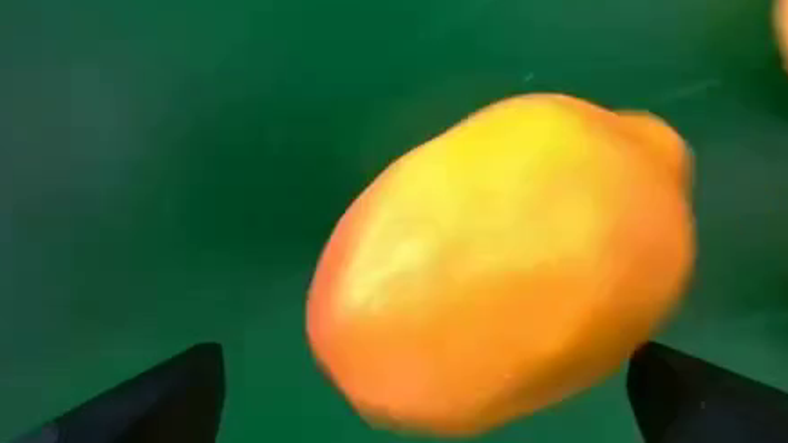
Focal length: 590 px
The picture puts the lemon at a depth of 90 mm.
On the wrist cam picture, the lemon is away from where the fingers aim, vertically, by 27 mm up.
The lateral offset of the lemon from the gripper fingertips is 8 mm to the right.
